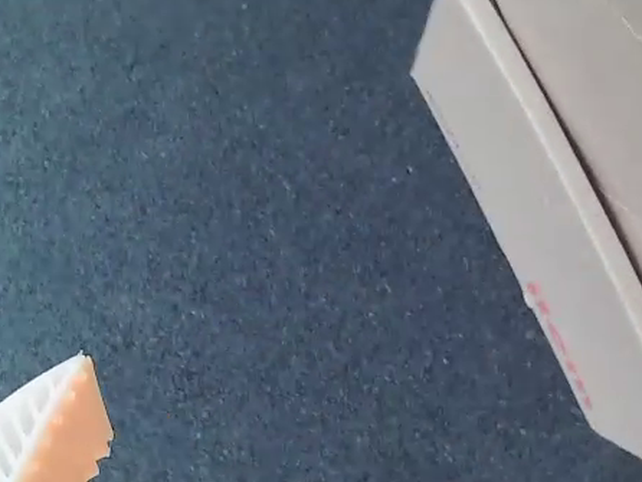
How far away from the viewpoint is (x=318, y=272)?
9.75 inches

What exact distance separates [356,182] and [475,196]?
0.038 metres

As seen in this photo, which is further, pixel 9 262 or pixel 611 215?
pixel 9 262

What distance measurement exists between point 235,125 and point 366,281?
0.064 meters

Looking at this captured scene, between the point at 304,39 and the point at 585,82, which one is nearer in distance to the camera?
the point at 585,82

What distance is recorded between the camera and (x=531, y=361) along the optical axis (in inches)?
9.67

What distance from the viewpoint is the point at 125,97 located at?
0.250 m

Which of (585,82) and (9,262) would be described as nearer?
(585,82)

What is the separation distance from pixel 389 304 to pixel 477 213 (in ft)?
0.131

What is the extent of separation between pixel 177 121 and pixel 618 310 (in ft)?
0.494

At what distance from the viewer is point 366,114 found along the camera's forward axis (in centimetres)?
25.0

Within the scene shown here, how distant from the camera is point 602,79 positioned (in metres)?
0.131

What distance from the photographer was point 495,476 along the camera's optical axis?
9.58 inches

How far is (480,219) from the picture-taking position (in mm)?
248

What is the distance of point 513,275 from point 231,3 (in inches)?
5.05

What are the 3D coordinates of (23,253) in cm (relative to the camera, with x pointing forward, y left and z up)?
(24.8, 10.1, -0.4)

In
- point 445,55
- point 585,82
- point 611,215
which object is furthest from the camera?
point 445,55

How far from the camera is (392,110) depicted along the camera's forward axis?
25.0cm

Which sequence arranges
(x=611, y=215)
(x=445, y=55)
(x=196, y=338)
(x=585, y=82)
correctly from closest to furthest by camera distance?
(x=585, y=82) < (x=611, y=215) < (x=445, y=55) < (x=196, y=338)

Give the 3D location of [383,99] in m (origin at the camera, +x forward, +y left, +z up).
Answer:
(0.250, -0.020, 0.045)

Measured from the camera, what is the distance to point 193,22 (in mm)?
251

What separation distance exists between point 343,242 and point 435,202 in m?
0.032

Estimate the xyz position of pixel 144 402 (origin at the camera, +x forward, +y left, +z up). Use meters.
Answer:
(0.246, 0.058, -0.051)
